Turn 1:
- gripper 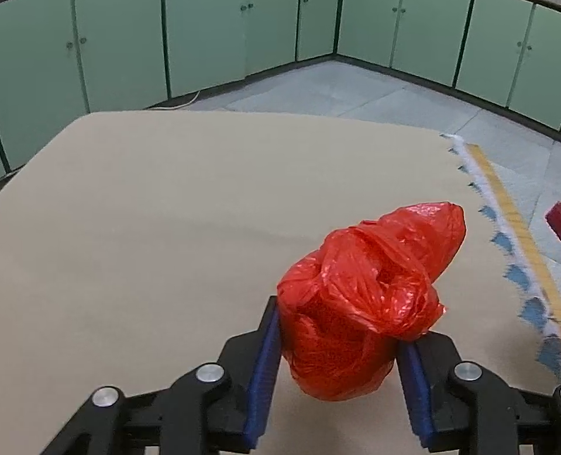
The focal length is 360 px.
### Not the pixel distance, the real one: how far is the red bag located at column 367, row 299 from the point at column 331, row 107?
1.714 metres

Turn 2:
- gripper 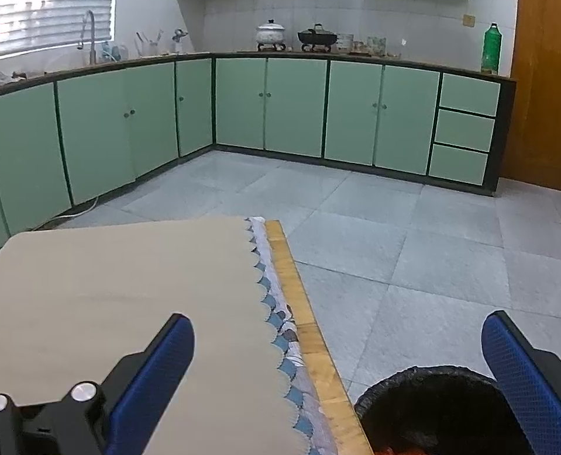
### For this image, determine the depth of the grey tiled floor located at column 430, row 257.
1.407 metres

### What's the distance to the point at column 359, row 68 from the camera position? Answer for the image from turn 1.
2.216 metres

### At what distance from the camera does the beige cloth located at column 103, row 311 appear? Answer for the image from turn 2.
0.417 metres

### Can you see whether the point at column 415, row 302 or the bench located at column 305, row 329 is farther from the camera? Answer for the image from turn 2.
The point at column 415, row 302

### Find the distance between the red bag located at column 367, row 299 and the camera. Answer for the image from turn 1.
0.094 metres

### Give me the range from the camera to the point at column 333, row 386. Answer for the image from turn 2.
0.339 metres

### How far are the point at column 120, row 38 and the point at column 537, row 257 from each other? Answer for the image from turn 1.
1.606 metres

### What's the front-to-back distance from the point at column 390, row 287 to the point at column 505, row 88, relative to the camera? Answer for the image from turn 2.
0.400 metres

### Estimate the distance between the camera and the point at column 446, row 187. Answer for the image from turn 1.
0.304 metres

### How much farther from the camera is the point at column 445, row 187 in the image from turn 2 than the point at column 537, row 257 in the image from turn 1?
1.829 metres

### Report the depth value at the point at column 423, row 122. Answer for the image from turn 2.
1.976 metres

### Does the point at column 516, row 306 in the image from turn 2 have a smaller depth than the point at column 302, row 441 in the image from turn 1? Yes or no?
No

